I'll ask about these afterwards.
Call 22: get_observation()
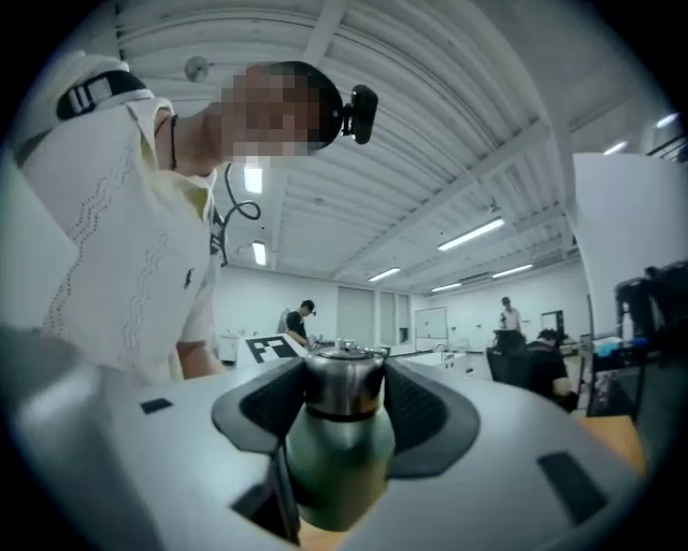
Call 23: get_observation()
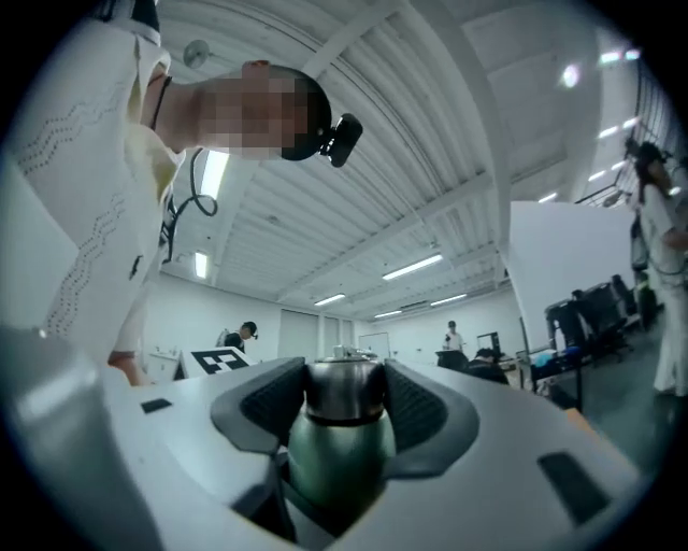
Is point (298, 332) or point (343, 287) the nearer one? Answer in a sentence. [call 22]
In the depth comparison of point (298, 332) and point (343, 287), the closer one is point (298, 332).
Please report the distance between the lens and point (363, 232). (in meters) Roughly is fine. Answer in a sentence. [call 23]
Measured from the camera, point (363, 232) is 2.6 m away.
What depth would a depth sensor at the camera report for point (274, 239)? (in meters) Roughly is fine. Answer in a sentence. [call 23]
Point (274, 239) is at a depth of 2.6 m.
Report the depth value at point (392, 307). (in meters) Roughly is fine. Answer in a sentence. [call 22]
The distance from the camera to point (392, 307) is 5.0 m.
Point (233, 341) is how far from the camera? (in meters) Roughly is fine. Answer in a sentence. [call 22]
Point (233, 341) is at a depth of 3.1 m.
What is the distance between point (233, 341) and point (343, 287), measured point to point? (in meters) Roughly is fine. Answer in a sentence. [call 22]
The segment joining point (233, 341) and point (343, 287) has a length of 3.3 m.
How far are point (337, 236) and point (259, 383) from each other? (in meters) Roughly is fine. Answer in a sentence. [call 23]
Point (337, 236) and point (259, 383) sit about 2.7 m from each other.
